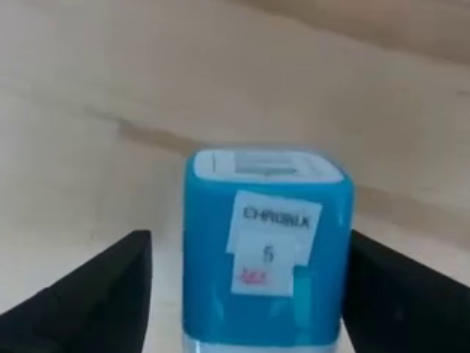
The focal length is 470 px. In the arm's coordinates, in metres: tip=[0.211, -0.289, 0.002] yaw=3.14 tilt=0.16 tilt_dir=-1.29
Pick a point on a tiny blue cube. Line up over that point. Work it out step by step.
Tiny blue cube: at (266, 260)
Where the gripper would land: (247, 251)
Gap right in the picture ≈ 0.003 m
Gap up in the picture ≈ 0.006 m
Picture right, in the arm's axes = (cos(yaw), sin(yaw)) = (cos(3.14), sin(3.14)) = (-1.000, 0.002)
Picture up, in the arm's axes = (-sin(yaw), cos(yaw)) = (-0.002, -1.000)
Move = gap right × picture right + gap up × picture up = 0.003 × (-1.000, 0.002) + 0.006 × (-0.002, -1.000) = (-0.003, -0.006) m
New position = tip + move = (0.211, -0.289) + (-0.003, -0.006) = (0.208, -0.295) m
Distance to move = √((-0.003)² + (-0.006)²) = 0.007 m
Lined up already (within 0.02 m)? 0.007 < 0.02, so yes
